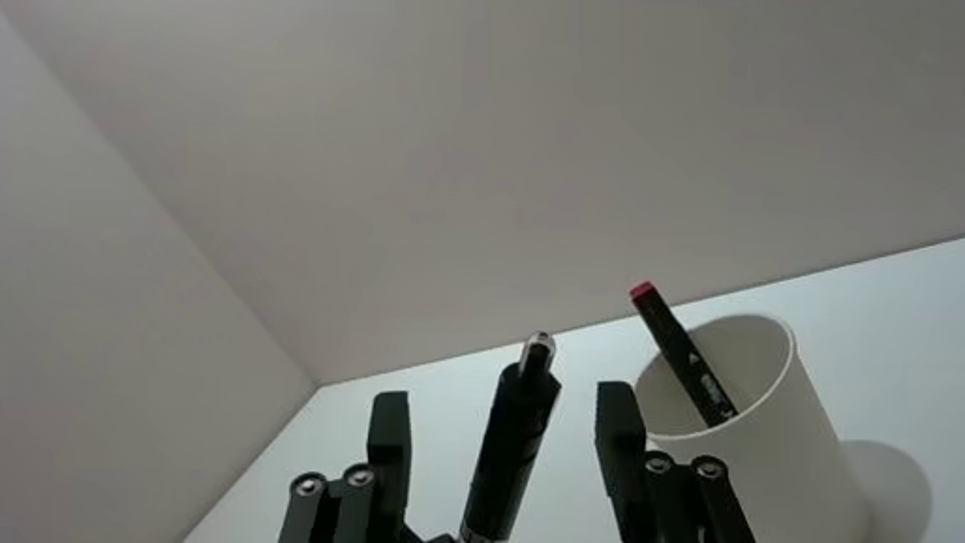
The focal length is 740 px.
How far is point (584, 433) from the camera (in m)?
0.583
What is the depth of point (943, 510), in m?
0.350
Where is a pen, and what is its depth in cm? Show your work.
Location: (507, 449)
Opposite edges: (482, 443), (536, 459)
Size in the image = √((536 − 482)² + (459 − 443)²) = 56 px
Physical size ≈ 1.2 cm
Depth = focal length × physical size / size in the image = 740 × 1.2 / 56 = 15.9 cm
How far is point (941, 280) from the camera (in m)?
0.477
